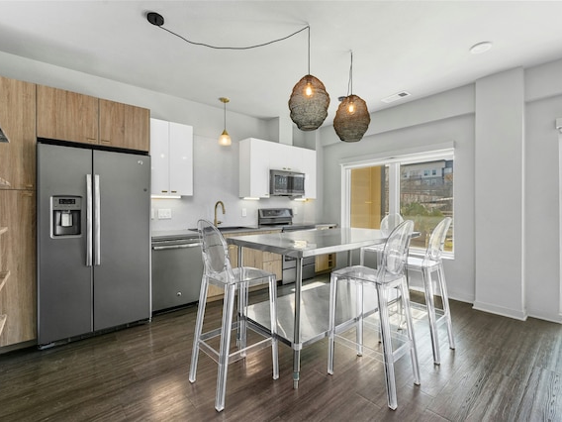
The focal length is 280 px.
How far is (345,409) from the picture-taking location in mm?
1761

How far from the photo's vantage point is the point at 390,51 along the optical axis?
109 inches

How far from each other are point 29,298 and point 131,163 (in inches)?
57.7

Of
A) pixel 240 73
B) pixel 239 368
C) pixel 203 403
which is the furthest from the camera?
pixel 240 73

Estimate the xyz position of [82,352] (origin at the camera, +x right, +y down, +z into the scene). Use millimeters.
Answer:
(-1701, 1207, 2354)

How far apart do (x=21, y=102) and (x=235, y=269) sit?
2.31 m

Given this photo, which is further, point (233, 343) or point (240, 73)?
point (240, 73)

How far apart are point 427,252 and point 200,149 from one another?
319 cm

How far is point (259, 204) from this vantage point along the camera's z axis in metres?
4.82

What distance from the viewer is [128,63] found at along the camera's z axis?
294 cm

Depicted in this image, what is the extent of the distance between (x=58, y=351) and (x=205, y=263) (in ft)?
5.42

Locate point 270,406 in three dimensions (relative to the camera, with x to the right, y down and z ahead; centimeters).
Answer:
(-7, 122, 176)

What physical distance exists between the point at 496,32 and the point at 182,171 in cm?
348

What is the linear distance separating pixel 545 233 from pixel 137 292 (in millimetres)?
4392

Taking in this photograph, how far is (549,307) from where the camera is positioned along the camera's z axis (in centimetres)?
314

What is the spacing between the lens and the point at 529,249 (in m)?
3.26

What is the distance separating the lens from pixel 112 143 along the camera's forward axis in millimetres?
2793

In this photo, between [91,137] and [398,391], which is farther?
[91,137]

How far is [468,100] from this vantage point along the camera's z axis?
3.61 meters

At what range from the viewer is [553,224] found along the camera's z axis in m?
3.13

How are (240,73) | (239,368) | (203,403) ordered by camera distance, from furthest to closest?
(240,73) > (239,368) > (203,403)

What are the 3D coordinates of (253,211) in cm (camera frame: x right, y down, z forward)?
(-47, 1, 476)

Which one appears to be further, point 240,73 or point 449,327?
point 240,73
